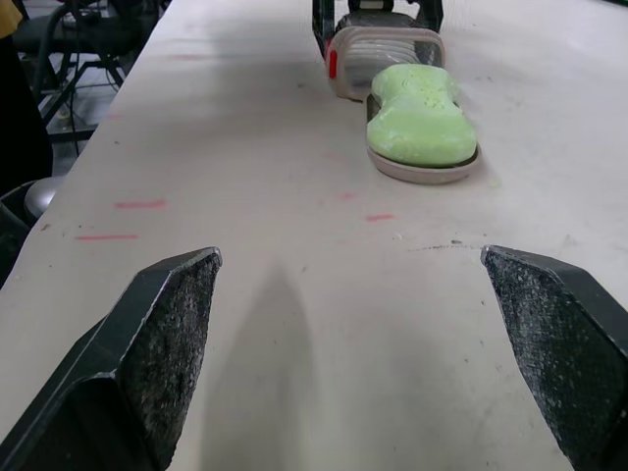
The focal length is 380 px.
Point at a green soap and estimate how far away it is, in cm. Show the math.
Position in the image: (419, 130)
Edges: (376, 115), (463, 115)
Size in the image = 463 − 376 = 87 px
True size ≈ 4.0 cm
Distance from the camera = focal length × true size / size in the image = 380 × 4.0 / 87 = 17.5 cm
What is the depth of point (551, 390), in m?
0.075
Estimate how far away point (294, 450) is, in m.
0.087
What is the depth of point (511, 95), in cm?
27.9
